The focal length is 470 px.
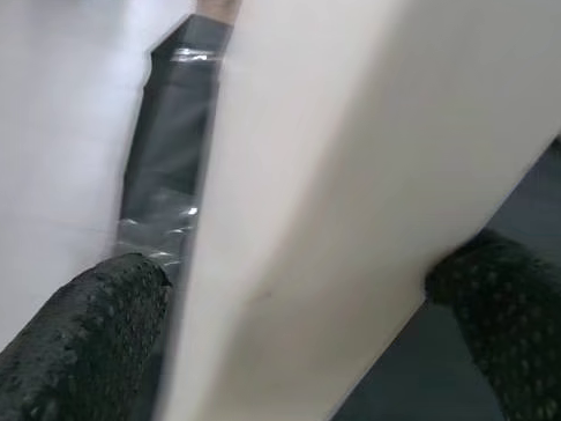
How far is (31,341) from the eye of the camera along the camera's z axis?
0.06m

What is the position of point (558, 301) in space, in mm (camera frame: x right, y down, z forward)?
(42, 14, 70)

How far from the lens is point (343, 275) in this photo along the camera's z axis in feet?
0.28

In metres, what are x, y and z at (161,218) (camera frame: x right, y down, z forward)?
(-0.090, 0.006, 0.352)

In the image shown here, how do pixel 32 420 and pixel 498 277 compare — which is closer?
pixel 32 420

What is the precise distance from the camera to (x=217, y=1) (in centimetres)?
100.9

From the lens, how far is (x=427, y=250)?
0.09m

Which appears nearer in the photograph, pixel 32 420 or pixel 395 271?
pixel 32 420

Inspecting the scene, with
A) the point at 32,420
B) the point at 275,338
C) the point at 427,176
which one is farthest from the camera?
the point at 275,338

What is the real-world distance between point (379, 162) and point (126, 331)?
4.9 centimetres

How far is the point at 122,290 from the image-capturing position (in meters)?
0.08

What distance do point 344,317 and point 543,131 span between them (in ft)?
0.16

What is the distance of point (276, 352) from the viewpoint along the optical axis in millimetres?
100

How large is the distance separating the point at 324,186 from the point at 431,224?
0.070 ft

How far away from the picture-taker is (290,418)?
11.6cm

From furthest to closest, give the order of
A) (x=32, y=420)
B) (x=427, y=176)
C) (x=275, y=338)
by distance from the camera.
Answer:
(x=275, y=338)
(x=427, y=176)
(x=32, y=420)

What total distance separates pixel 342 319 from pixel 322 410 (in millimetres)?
35

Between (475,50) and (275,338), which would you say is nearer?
(475,50)

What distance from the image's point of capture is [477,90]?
67 mm

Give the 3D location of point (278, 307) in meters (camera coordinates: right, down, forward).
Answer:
(0.000, 0.019, 0.092)

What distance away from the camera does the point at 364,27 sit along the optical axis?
0.07m
